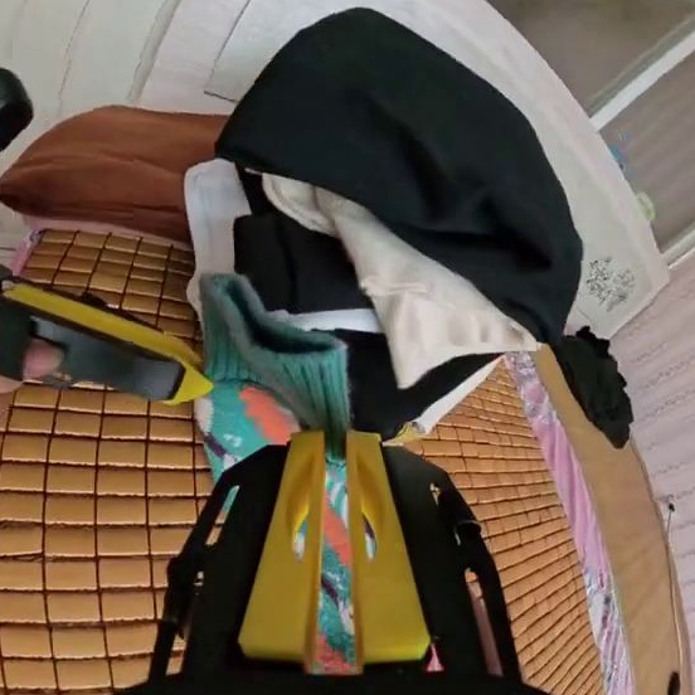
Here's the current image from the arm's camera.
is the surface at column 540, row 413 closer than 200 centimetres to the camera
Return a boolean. True
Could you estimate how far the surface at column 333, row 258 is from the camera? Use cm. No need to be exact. Approximately 27 centimetres
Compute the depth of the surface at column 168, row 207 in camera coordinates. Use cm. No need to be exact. Approximately 37 centimetres
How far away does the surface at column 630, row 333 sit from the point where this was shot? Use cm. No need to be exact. Approximately 134 centimetres
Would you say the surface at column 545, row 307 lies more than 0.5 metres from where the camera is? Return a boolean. False
